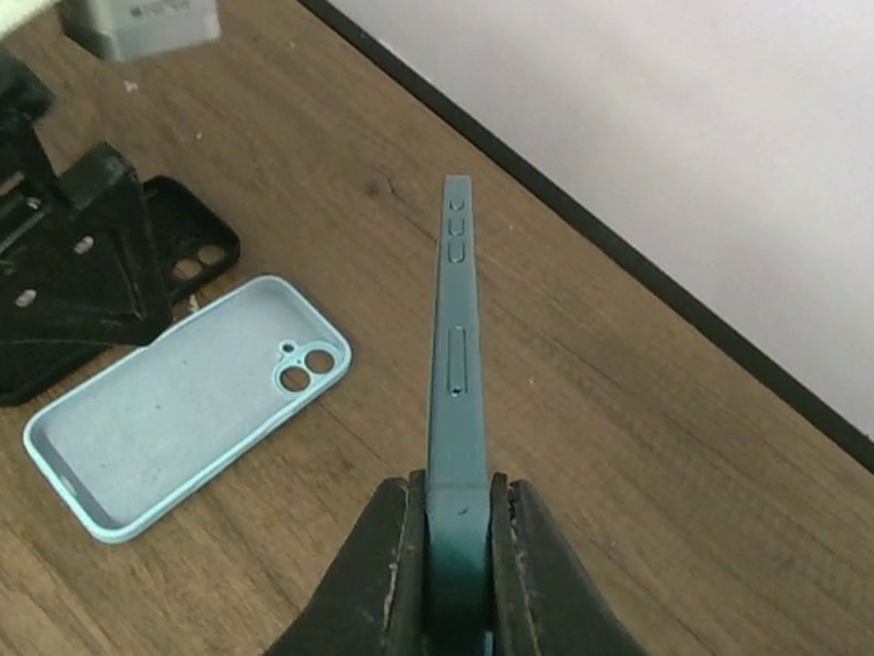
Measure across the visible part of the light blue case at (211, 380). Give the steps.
Actual span ≈ 15.2 cm
Edge pixels: (60, 494), (311, 306)
Span in pixels = √((311 - 60)² + (494 - 306)²) = 314 px
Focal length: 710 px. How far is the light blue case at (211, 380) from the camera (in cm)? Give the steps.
Distance = focal length × actual span / span in pixels = 710 × 15.2 / 314 = 34.4 cm
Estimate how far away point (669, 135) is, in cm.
46.6
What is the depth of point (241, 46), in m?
0.53
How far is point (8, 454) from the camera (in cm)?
32.6
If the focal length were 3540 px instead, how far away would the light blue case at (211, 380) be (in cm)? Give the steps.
Distance = focal length × actual span / span in pixels = 3540 × 15.2 / 314 = 171.4 cm
